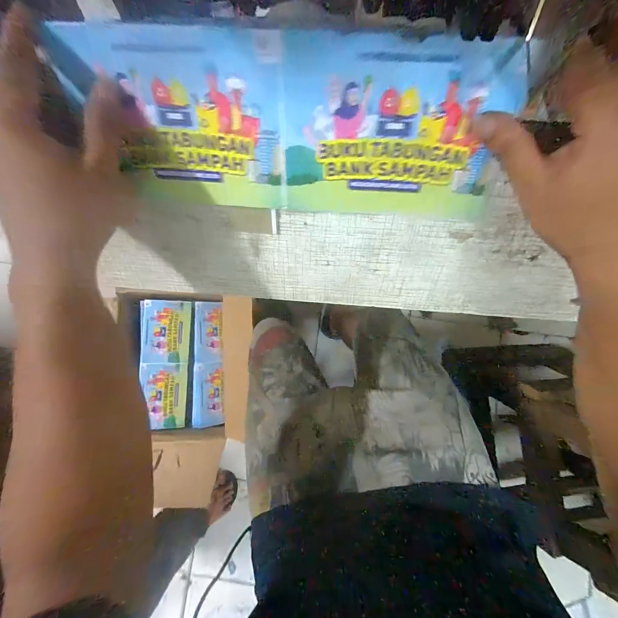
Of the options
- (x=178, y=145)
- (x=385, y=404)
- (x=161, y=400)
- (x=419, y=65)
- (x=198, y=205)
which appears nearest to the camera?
(x=419, y=65)

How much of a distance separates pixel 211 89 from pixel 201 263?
0.482 feet

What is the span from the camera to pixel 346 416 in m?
0.452

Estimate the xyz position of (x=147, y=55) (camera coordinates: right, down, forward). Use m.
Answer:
(-0.104, -0.164, 0.194)

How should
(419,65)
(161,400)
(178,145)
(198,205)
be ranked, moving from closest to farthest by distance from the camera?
(419,65) < (178,145) < (198,205) < (161,400)

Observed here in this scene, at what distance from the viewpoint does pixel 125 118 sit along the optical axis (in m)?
0.214

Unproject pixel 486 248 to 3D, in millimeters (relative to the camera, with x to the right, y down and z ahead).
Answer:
(155, -53, 262)

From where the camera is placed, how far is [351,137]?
210mm

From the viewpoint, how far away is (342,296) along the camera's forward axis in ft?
1.015

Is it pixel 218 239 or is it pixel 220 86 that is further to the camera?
pixel 218 239

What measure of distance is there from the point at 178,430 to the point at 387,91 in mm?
764

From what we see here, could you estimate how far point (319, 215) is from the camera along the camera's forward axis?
25.3 cm

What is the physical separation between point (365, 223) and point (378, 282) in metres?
0.064

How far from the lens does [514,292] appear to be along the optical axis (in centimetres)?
28.8

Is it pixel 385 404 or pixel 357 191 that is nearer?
pixel 357 191

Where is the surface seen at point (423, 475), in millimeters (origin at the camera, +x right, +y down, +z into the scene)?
(145, 210, 378)

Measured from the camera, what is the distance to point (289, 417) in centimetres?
44.8

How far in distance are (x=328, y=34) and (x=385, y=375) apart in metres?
0.409

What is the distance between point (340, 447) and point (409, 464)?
0.091 meters

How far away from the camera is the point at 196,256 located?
293 millimetres

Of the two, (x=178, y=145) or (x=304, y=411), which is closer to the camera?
(x=178, y=145)

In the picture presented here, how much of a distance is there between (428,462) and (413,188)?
334mm

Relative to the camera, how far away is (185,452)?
0.659 metres
